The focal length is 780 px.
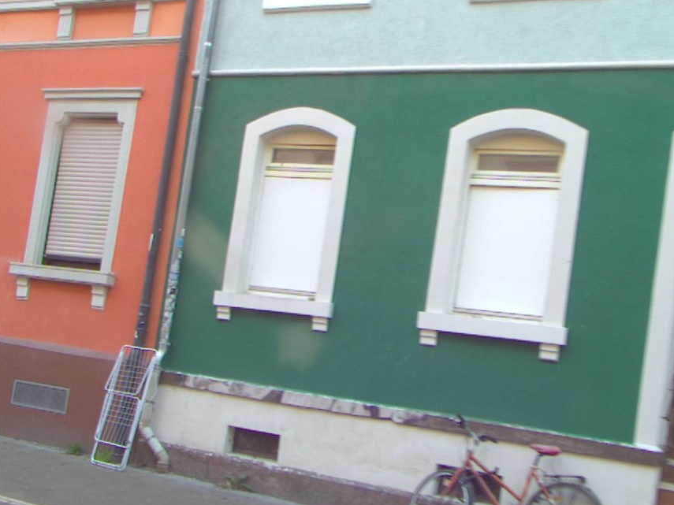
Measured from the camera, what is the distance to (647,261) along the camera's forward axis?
21.8ft

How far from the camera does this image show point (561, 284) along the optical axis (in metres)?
6.95

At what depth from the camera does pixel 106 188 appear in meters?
9.63

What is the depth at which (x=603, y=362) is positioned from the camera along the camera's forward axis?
21.8 feet

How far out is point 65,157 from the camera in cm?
1001

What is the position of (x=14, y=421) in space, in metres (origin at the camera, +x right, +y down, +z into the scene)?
(-3.81, 1.95, 9.34)

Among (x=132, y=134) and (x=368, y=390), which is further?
(x=132, y=134)

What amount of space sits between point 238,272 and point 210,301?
446mm

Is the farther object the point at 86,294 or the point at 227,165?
the point at 86,294

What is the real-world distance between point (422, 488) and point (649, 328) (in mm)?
2391

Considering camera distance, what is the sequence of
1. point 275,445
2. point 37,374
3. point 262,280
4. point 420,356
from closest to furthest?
1. point 420,356
2. point 275,445
3. point 262,280
4. point 37,374

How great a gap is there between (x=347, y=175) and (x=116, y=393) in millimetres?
3361

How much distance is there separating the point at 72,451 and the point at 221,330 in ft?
7.53

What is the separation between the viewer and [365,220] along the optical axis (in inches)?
312

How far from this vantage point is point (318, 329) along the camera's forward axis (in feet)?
25.9

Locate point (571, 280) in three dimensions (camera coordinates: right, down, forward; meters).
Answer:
(2.13, 0.24, 6.93)

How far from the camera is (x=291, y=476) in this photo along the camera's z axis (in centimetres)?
765

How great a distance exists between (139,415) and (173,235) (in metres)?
1.99

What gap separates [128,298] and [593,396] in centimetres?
528

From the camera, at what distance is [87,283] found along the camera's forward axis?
9.19 meters

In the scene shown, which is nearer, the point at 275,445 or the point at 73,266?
the point at 275,445

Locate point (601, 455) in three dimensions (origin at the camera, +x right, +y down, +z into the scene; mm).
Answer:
(2281, 1679, 6421)

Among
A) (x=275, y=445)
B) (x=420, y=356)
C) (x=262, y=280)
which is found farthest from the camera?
(x=262, y=280)
